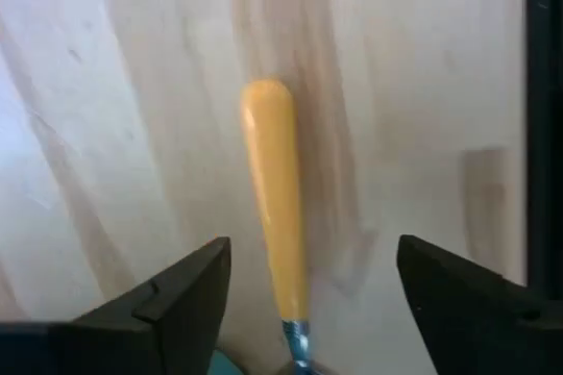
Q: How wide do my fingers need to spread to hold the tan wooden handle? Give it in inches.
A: 0.6 inches
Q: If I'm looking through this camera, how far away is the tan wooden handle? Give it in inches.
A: 4.8 inches
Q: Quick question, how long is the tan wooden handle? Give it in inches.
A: 3.9 inches
